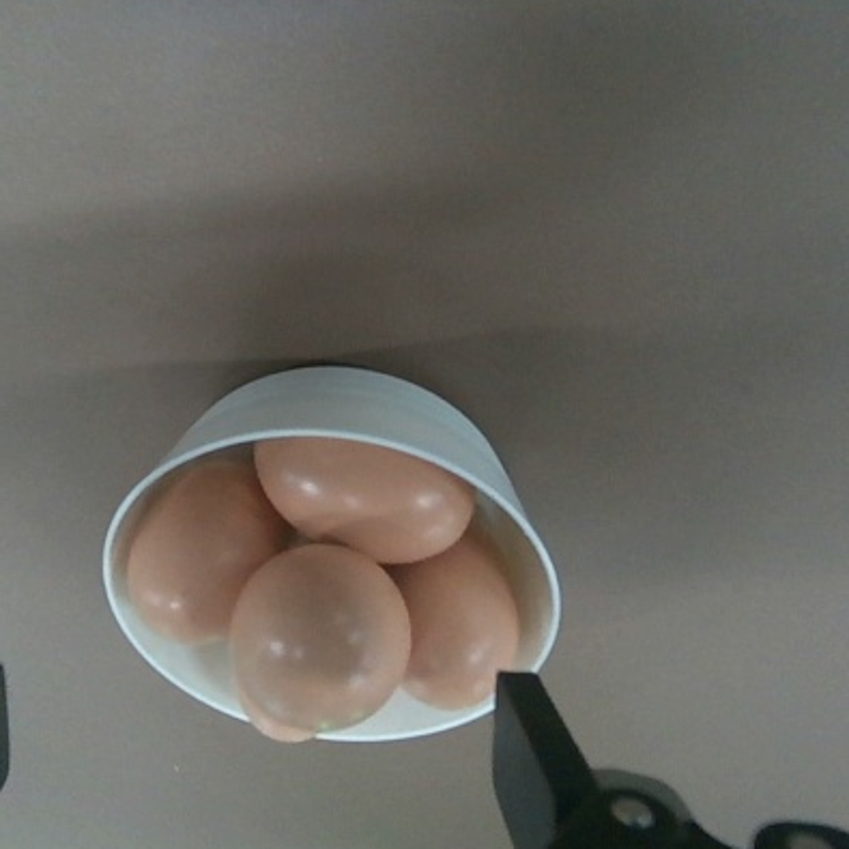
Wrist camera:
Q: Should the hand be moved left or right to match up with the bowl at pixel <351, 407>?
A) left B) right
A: B) right
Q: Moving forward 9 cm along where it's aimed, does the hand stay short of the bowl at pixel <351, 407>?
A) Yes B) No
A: B) No
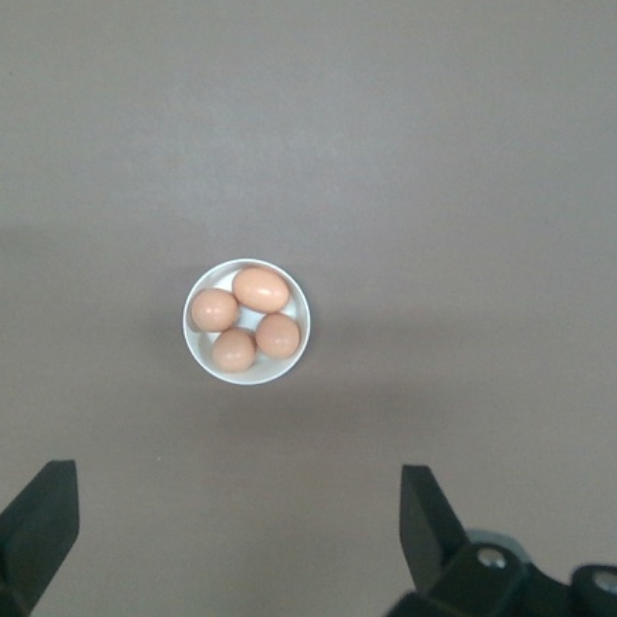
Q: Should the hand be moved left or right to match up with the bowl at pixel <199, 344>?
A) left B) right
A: A) left
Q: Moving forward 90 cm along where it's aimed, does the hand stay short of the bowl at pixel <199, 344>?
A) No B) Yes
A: A) No
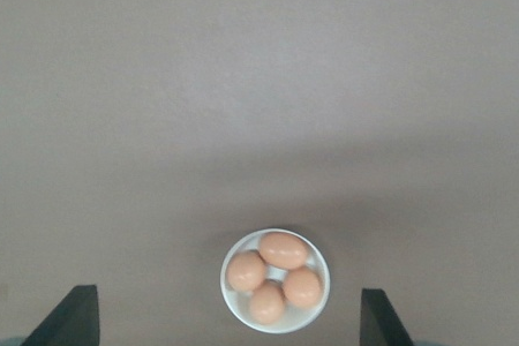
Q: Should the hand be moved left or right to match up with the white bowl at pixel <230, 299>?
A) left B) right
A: A) left
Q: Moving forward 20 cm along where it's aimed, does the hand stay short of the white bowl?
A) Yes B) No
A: A) Yes
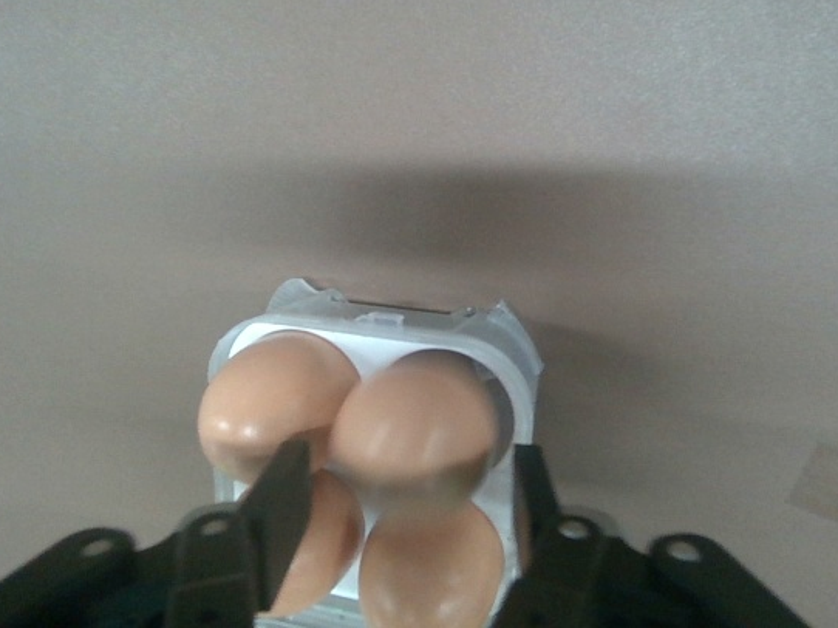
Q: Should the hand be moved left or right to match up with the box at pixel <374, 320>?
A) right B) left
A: B) left
